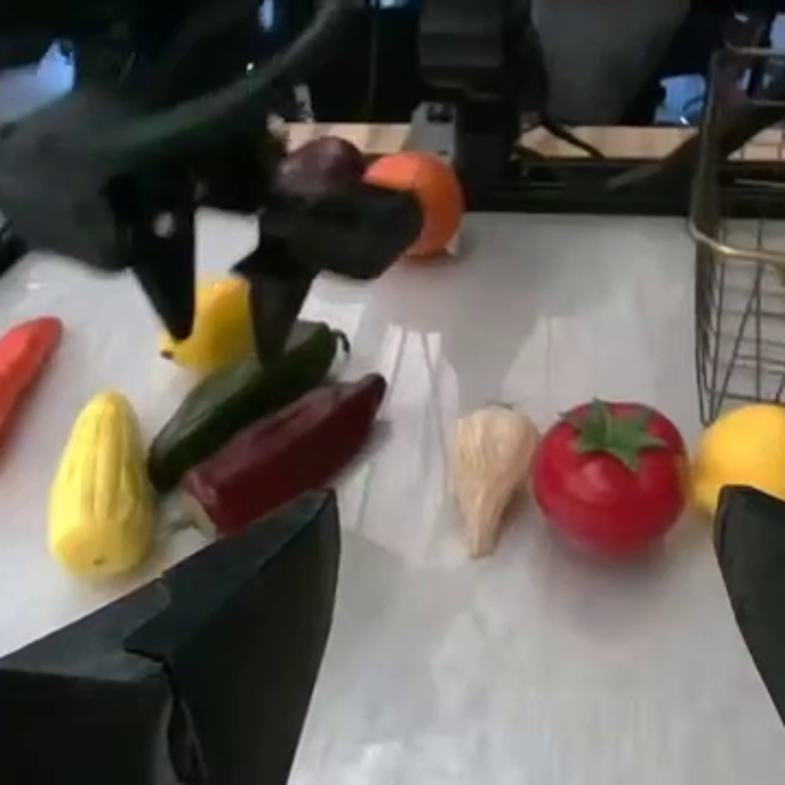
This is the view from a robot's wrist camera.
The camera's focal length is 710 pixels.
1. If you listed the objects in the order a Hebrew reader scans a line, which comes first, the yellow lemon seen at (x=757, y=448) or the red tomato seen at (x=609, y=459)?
the yellow lemon
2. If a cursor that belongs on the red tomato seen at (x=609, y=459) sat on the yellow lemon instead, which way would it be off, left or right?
right
